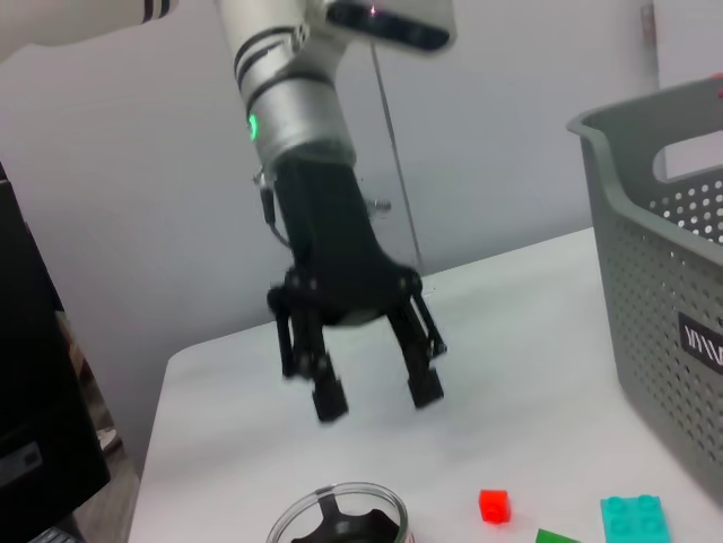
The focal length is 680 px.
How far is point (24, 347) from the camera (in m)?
0.66
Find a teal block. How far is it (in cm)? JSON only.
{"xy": [630, 519], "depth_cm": 36.8}
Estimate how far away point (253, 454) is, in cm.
53.3
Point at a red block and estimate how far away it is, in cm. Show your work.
Pixel: (495, 509)
Edge pixels: (480, 506), (510, 506)
Size in pixels = 510 − 480 = 30 px
Actual size ≈ 1.7 cm
Distance from the camera = focal length × actual size / size in pixels = 680 × 1.7 / 30 = 38.5 cm
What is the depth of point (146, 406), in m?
0.81
